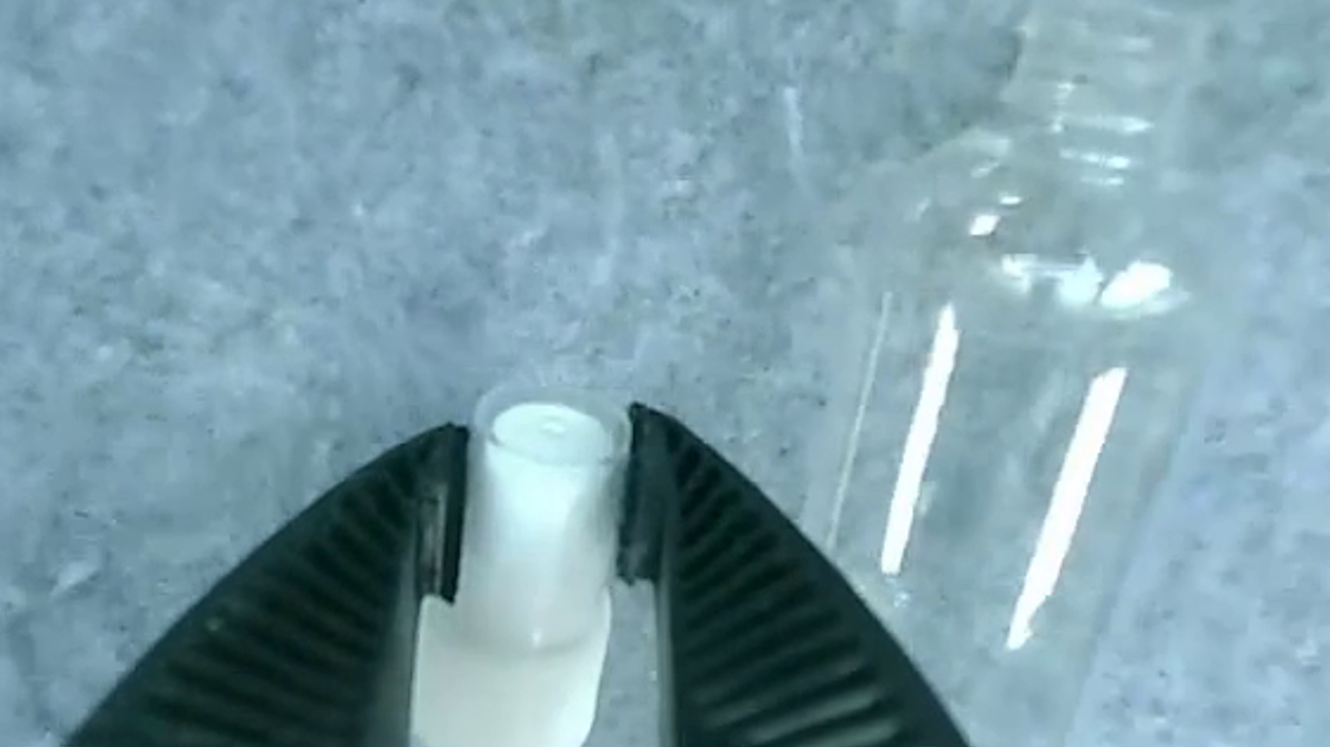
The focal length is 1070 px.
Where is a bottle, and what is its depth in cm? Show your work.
Location: (1032, 337)
Edges: (848, 329), (1175, 445)
Apparent size = sqrt((1175 - 848)**2 + (445 - 329)**2) = 347 px
True size ~ 5.1 cm
Depth = focal length * true size / apparent size = 1070 * 5.1 / 347 = 15.7 cm
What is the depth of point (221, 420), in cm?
15.5
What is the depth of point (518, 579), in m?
0.122
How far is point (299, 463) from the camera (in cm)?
15.7
